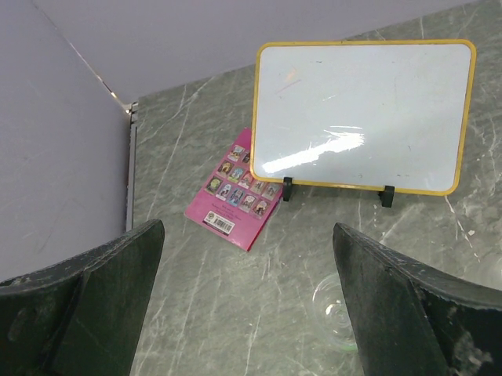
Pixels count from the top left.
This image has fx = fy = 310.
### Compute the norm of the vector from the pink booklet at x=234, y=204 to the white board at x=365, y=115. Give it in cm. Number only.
24.3

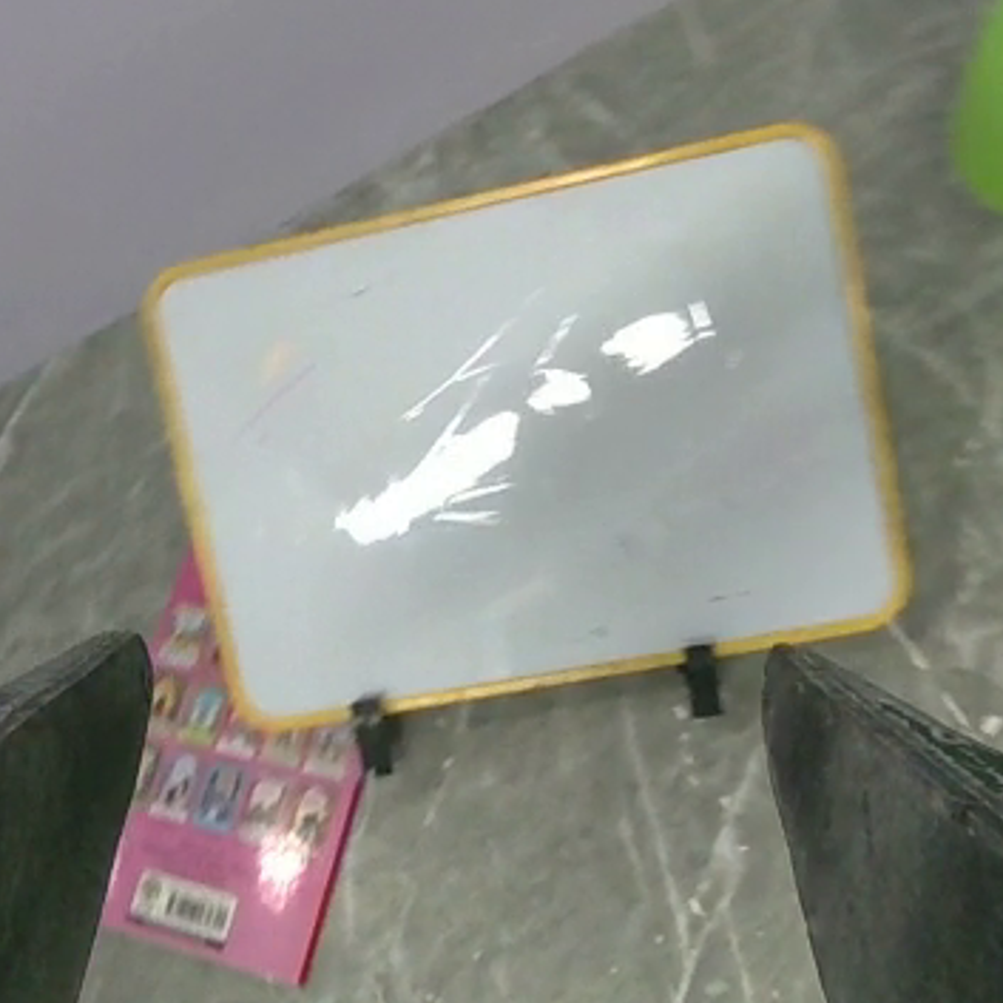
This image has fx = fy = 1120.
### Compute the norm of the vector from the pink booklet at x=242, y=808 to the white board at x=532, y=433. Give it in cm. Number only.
22.4

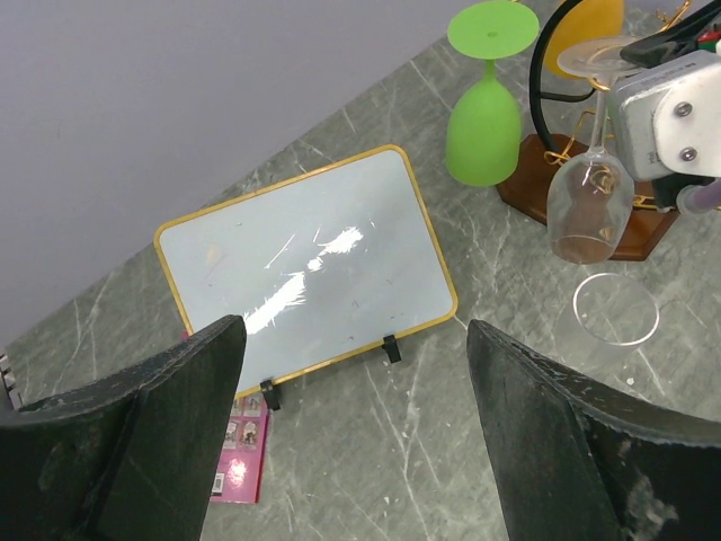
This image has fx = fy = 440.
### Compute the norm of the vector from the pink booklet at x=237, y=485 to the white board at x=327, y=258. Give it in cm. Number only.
26.8

